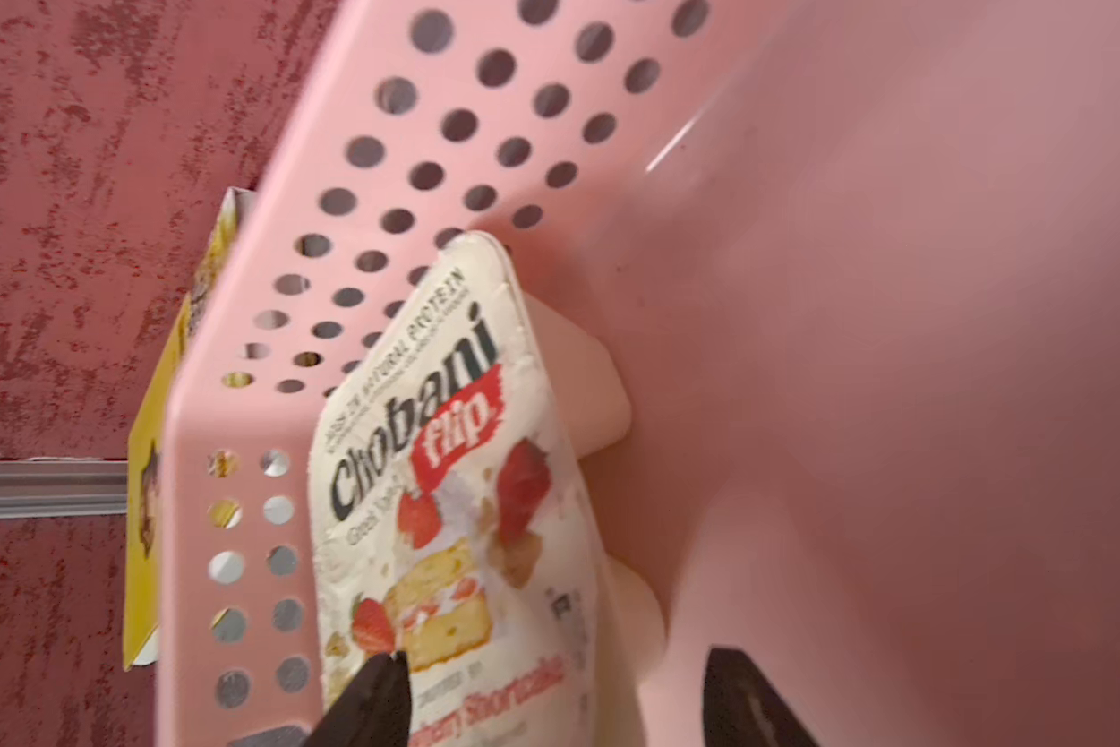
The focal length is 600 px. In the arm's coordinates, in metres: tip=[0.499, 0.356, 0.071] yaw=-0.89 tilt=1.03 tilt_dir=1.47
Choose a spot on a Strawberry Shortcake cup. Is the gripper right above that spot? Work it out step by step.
Strawberry Shortcake cup: pixel (442, 528)
Spot straight below the gripper: (572, 681)
Offset right in the picture ≈ -0.043 m
Offset up in the picture ≈ 0.020 m
Picture right, in the arm's axes = (cos(yaw), sin(yaw)) = (cos(-0.89), sin(-0.89)) = (0.629, -0.777)
Picture up, in the arm's axes = (-sin(yaw), cos(yaw)) = (0.777, 0.629)
Move = offset right × picture right + offset up × picture up = -0.043 × (0.629, -0.777) + 0.020 × (0.777, 0.629) = (-0.012, 0.046) m
New position = tip + move = (0.499, 0.356) + (-0.012, 0.046) = (0.487, 0.402) m
Length of the move = √((-0.012)² + 0.046²) = 0.048 m
Lined up (within 0.02 m)? 0.048 ≥ 0.02, so no
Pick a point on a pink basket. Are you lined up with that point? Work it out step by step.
Pink basket: pixel (536, 53)
Spot straight below the gripper: (572, 681)
Offset right in the picture ≈ -0.009 m
Offset up in the picture ≈ 0.111 m
Picture right, in the arm's axes = (cos(yaw), sin(yaw)) = (cos(-0.89), sin(-0.89)) = (0.629, -0.777)
Picture up, in the arm's axes = (-sin(yaw), cos(yaw)) = (0.777, 0.629)
Move = offset right × picture right + offset up × picture up = -0.009 × (0.629, -0.777) + 0.111 × (0.777, 0.629) = (0.081, 0.077) m
New position = tip + move = (0.499, 0.356) + (0.081, 0.077) = (0.580, 0.433) m
Length of the move = √(0.081² + 0.077²) = 0.112 m
Lined up (within 0.02 m)? 0.112 ≥ 0.02, so no
